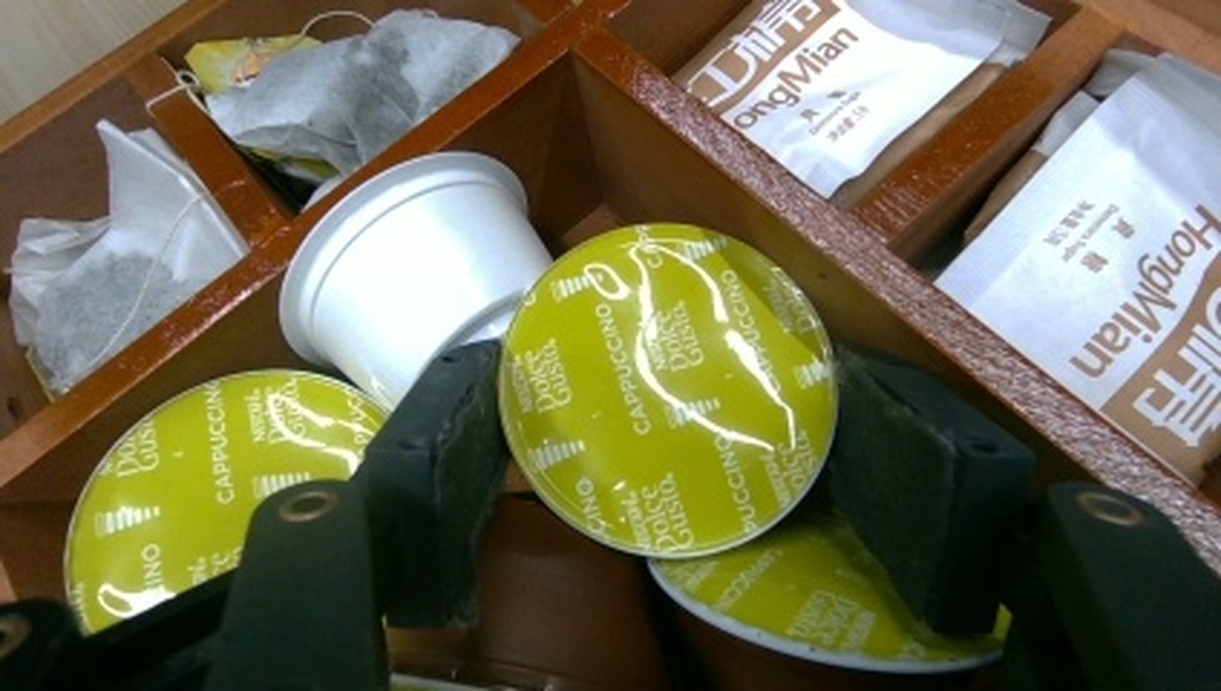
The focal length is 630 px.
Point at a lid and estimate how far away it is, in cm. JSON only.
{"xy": [666, 381], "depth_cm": 8.2}
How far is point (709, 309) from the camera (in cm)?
8.3
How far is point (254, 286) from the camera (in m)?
0.10
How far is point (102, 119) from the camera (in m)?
0.12
